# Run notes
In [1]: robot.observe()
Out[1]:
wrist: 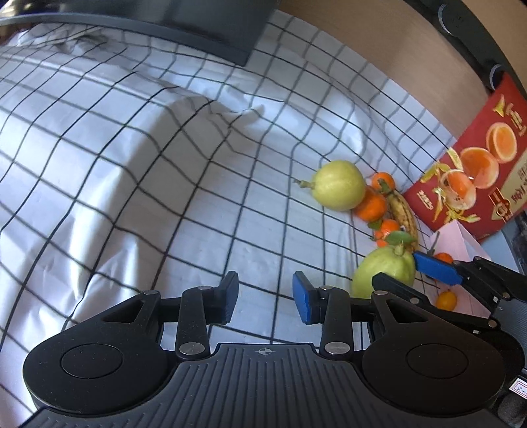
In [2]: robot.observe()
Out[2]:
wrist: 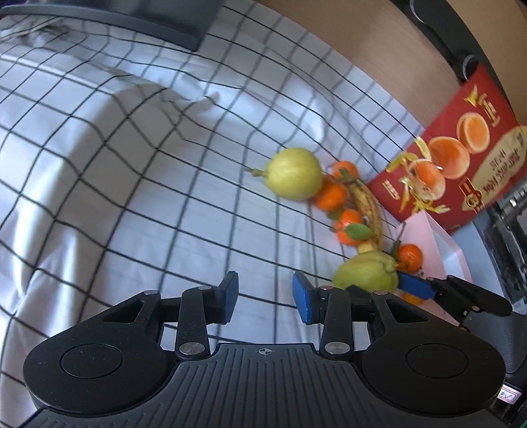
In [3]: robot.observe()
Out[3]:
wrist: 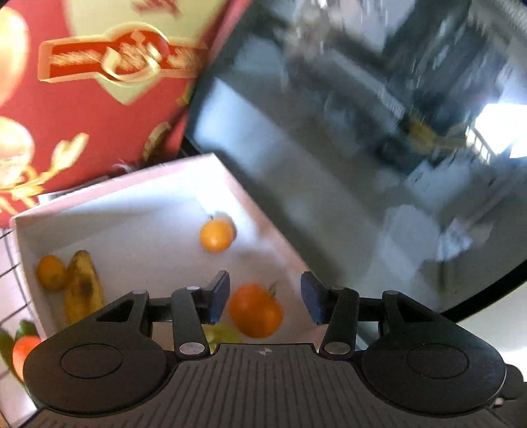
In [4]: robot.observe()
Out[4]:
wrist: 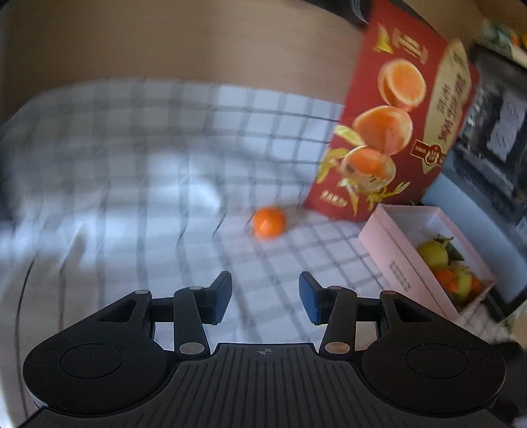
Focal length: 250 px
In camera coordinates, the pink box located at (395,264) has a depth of thirty centimetres.
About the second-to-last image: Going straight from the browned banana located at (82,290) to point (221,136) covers twenty centimetres.
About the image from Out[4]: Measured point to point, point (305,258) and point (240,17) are thirty-one centimetres apart.
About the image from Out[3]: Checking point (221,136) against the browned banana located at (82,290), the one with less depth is the browned banana located at (82,290).
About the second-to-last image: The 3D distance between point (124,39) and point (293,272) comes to twenty-two centimetres.
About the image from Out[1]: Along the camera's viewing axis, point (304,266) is twenty-two centimetres out.
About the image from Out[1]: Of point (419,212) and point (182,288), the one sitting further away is point (419,212).
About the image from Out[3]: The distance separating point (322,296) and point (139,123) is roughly seventeen centimetres.
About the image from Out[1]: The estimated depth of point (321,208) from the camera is twenty-nine centimetres.
